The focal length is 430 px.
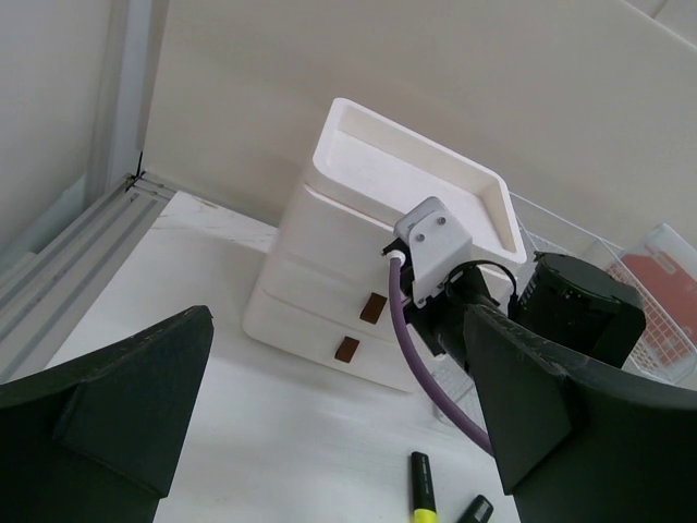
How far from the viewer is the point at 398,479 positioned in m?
0.49

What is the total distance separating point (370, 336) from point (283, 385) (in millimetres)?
124

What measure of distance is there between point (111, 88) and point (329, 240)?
0.53m

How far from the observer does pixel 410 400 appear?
602 mm

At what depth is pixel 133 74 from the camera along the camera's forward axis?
0.71 m

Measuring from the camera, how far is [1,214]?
535 mm

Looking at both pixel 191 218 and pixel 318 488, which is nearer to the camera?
pixel 318 488

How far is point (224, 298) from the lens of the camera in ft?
1.96

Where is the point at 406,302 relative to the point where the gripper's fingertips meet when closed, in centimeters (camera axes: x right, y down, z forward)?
(5.1, 1.2, 19.8)

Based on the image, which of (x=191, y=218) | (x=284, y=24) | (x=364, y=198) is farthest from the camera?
(x=191, y=218)

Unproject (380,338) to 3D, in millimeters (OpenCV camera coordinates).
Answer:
(37, 90, 545)

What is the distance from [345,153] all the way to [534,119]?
35.2 cm

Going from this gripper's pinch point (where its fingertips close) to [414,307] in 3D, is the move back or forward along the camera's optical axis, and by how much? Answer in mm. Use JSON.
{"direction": "forward", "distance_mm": 198}

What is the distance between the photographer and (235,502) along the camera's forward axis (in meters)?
0.40

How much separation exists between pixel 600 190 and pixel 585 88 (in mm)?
186

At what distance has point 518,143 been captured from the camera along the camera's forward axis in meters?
0.70

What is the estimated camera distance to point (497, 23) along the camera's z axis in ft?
1.97

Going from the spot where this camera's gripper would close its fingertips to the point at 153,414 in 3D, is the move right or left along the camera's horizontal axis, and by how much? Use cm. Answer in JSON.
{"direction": "left", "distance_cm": 4.5}

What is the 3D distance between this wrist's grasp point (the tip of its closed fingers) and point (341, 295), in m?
0.36

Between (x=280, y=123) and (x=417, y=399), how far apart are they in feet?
1.59

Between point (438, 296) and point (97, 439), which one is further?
point (438, 296)

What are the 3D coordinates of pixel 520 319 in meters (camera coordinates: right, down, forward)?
(0.111, 0.034, 0.281)

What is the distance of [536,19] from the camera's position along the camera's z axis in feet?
1.95

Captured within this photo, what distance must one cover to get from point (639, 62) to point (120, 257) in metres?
0.80

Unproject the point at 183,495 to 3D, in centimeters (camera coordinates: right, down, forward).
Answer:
(-15.4, 20.8, 38.6)

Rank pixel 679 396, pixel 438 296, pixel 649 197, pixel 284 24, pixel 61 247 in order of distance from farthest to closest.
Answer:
pixel 649 197
pixel 284 24
pixel 61 247
pixel 438 296
pixel 679 396

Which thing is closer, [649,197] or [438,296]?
[438,296]
